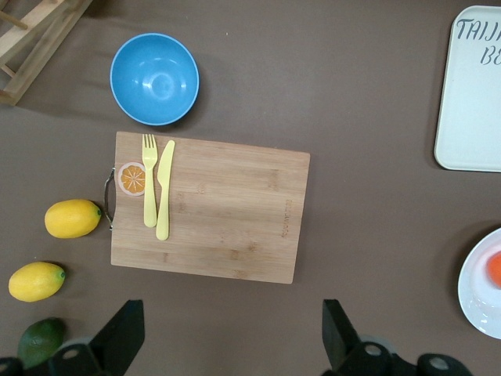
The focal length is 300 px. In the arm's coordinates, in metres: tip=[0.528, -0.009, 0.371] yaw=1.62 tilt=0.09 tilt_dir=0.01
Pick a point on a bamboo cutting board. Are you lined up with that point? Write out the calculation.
Bamboo cutting board: at (237, 195)
Going straight down, the gripper lands at: (247, 189)
Offset right in the image: about -0.018 m
Offset up in the image: about -0.011 m
Image right, in the arm's axes = (cos(yaw), sin(yaw)) = (cos(1.62), sin(1.62)) = (-0.049, 0.999)
Image up, in the arm's axes = (-sin(yaw), cos(yaw)) = (-0.999, -0.049)
Move = offset right * image right + offset up * image up = -0.018 * (-0.049, 0.999) + (-0.011) * (-0.999, -0.049) = (0.012, -0.017) m
Goal = tip + move = (0.528, -0.009) + (0.012, -0.017) = (0.540, -0.026) m
Distance to move = sqrt(0.012^2 + (-0.017)^2) = 0.021 m
Lined up (within 0.02 m)? 0.021 >= 0.02, so no
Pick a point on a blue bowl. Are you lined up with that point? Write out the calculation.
Blue bowl: at (153, 74)
Going straight down, the gripper lands at: (247, 189)
Offset right in the image: about -0.150 m
Offset up in the image: about 0.192 m
Image right, in the arm's axes = (cos(yaw), sin(yaw)) = (cos(1.62), sin(1.62)) = (-0.049, 0.999)
Image up, in the arm's axes = (-sin(yaw), cos(yaw)) = (-0.999, -0.049)
Move = offset right * image right + offset up * image up = -0.150 * (-0.049, 0.999) + 0.192 * (-0.999, -0.049) = (-0.184, -0.159) m
Goal = tip + move = (0.528, -0.009) + (-0.184, -0.159) = (0.344, -0.168) m
Distance to move = sqrt((-0.184)^2 + (-0.159)^2) = 0.243 m
Lined up (within 0.02 m)? 0.243 >= 0.02, so no
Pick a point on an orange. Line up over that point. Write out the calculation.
Orange: at (131, 172)
Going straight down, the gripper lands at: (247, 189)
Offset right in the image: about -0.198 m
Offset up in the image: about 0.033 m
Image right, in the arm's axes = (cos(yaw), sin(yaw)) = (cos(1.62), sin(1.62)) = (-0.049, 0.999)
Image up, in the arm's axes = (-sin(yaw), cos(yaw)) = (-0.999, -0.049)
Move = offset right * image right + offset up * image up = -0.198 * (-0.049, 0.999) + 0.033 * (-0.999, -0.049) = (-0.023, -0.199) m
Goal = tip + move = (0.528, -0.009) + (-0.023, -0.199) = (0.505, -0.208) m
Distance to move = sqrt((-0.023)^2 + (-0.199)^2) = 0.200 m
Lined up before moving (within 0.02 m)? 0.200 >= 0.02, so no
